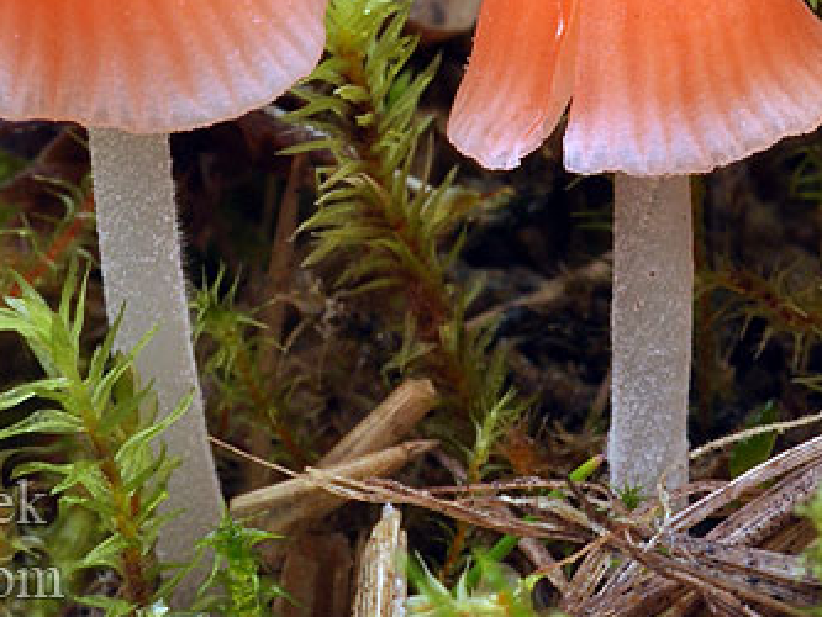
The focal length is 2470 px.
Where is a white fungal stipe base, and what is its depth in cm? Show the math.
Position in the image: (154, 317)
Edges: (119, 134), (203, 573)
Size in pixels = sqrt((203 - 119)^2 + (573 - 134)^2) = 447 px
True size ≈ 1.2 cm
Distance from the camera = focal length * true size / size in pixels = 2470 * 1.2 / 447 = 6.6 cm
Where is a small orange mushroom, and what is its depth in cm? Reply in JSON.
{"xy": [645, 102], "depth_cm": 6.0}
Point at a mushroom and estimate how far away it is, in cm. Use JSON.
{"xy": [117, 11], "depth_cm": 5.9}
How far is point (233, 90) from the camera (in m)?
0.059
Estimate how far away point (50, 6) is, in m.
0.059
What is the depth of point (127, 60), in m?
0.059
